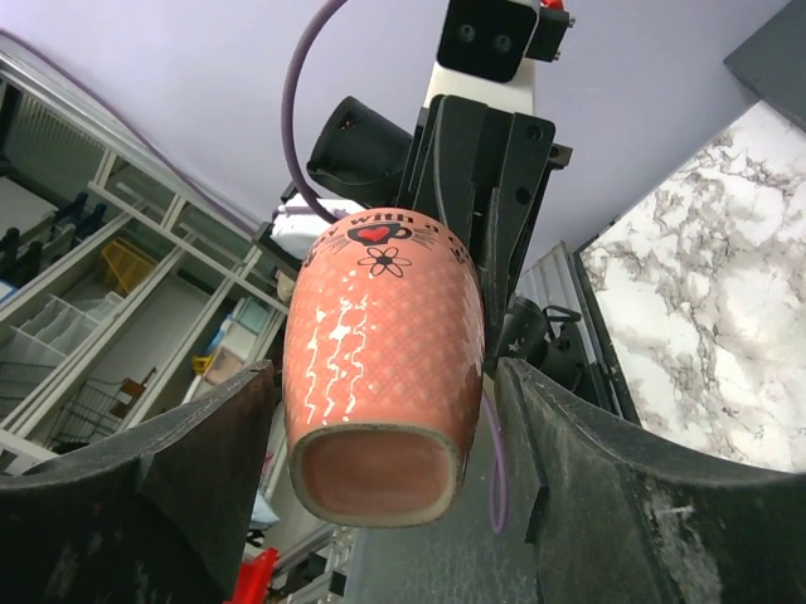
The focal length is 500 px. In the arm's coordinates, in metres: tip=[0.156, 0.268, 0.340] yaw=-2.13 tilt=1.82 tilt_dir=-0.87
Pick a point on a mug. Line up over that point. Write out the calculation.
Mug: pixel (384, 352)
Going straight down, the gripper lands at: (387, 370)
Gap right in the image: about 0.015 m
Gap up in the image: about -0.022 m (as if seen from straight overhead; perspective puts the point's pixel above the landing spot)
Image right, in the arm's axes = (cos(yaw), sin(yaw)) = (cos(-2.13), sin(-2.13)) = (-0.531, -0.848)
Image up, in the arm's axes = (-sin(yaw), cos(yaw)) = (0.848, -0.531)
Move = gap right * image right + gap up * image up = 0.015 * (-0.531, -0.848) + (-0.022) * (0.848, -0.531) = (-0.027, -0.001) m
New position = tip + move = (0.156, 0.268) + (-0.027, -0.001) = (0.129, 0.267) m
Length of the move = sqrt((-0.027)^2 + (-0.001)^2) = 0.027 m
Lined up already (within 0.02 m)? 0.027 >= 0.02, so no
